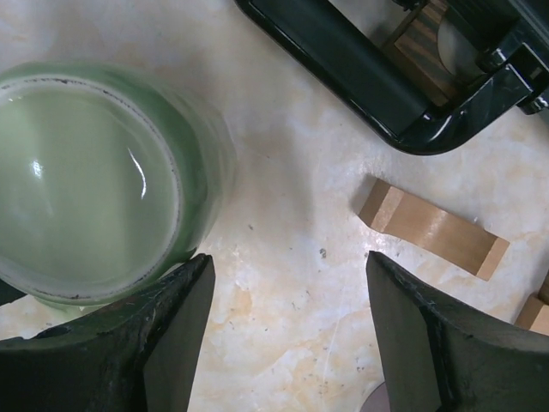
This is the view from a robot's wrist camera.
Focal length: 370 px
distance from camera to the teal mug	11.0 cm.
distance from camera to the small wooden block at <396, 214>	19.6 cm.
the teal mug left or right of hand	Left.
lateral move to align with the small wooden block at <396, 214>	Right: 5.5 cm.
